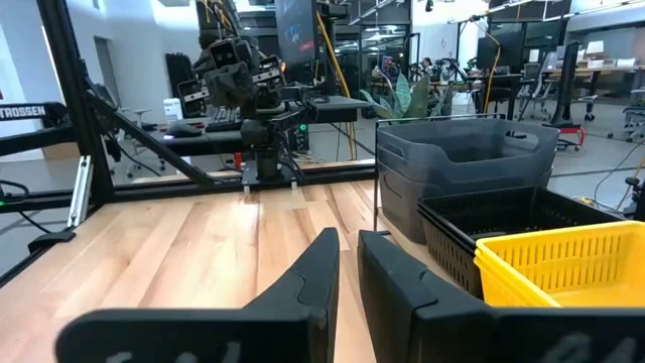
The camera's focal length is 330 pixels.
Pixel (66, 33) lies at roughly 24 inches from the camera.
Pixel (17, 300) lies at roughly 16 inches from the camera.
Pixel (557, 291) lies at roughly 11 inches from the camera.
Pixel (232, 98) lies at roughly 22 inches from the camera.
Pixel (453, 237) lies at roughly 12 inches from the camera.
